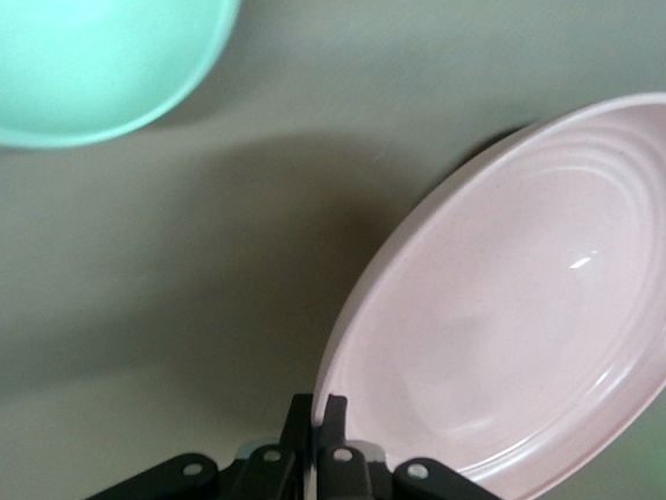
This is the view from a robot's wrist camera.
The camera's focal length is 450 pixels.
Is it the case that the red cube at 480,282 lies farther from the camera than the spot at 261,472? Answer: No red cube visible
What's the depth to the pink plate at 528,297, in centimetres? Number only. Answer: 18.1
